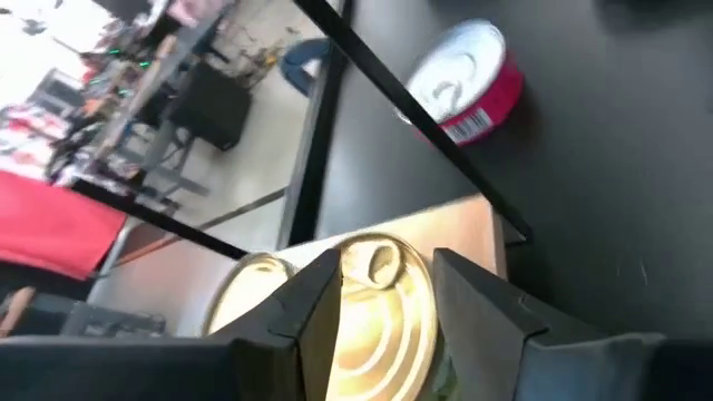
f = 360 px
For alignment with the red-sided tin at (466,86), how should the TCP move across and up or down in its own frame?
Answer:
60 mm to the right and 48 mm up
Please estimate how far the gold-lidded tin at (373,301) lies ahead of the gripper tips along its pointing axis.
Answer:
31 mm
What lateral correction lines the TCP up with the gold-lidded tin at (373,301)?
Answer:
4 mm to the left
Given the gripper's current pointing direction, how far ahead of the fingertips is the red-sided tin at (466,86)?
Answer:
153 mm
